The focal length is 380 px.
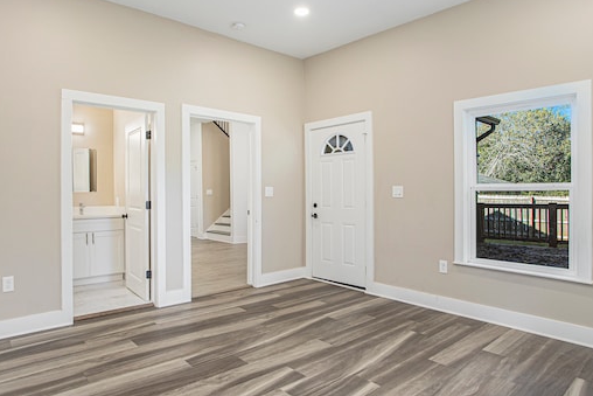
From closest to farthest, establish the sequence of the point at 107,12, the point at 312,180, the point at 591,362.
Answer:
the point at 591,362
the point at 107,12
the point at 312,180

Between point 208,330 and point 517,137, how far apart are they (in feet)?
11.1

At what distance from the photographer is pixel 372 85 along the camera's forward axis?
467 centimetres

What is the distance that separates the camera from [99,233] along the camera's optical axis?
4.86 m

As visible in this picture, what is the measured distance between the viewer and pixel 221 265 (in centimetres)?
639

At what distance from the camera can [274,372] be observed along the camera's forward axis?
263 cm

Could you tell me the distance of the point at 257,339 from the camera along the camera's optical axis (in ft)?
10.5

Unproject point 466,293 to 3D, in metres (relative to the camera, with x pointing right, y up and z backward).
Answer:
(1.69, -0.96, -3.94)

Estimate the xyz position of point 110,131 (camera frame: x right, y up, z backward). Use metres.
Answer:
(-2.85, 1.02, -5.70)

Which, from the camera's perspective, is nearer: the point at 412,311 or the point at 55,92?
the point at 55,92

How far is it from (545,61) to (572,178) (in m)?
1.03

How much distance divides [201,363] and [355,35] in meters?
3.95

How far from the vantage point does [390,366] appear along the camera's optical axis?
2783mm

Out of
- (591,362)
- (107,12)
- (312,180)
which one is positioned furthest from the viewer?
(312,180)

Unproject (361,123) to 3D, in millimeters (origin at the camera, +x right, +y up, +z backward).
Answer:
(792, 924, -4802)

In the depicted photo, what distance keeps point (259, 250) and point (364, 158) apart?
1775 millimetres

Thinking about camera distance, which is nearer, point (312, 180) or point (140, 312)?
point (140, 312)

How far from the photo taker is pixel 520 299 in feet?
11.8

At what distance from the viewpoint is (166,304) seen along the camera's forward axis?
4.06 meters

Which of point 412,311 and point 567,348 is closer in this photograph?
point 567,348

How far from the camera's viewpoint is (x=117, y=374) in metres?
2.53

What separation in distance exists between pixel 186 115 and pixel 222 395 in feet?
9.82

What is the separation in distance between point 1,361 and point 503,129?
15.4 feet
